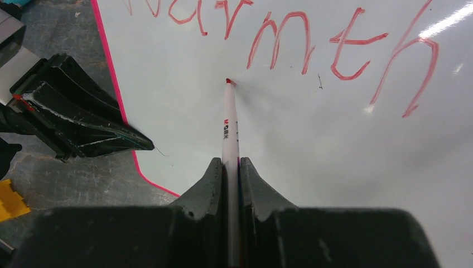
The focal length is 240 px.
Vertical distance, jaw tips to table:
20 centimetres
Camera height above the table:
34 centimetres
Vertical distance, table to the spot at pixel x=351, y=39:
21 centimetres
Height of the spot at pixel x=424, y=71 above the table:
20 centimetres
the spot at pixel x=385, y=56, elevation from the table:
20 centimetres
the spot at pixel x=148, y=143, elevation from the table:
9 centimetres
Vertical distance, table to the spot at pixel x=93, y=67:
0 centimetres
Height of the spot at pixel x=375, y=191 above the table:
13 centimetres
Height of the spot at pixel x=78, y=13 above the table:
0 centimetres
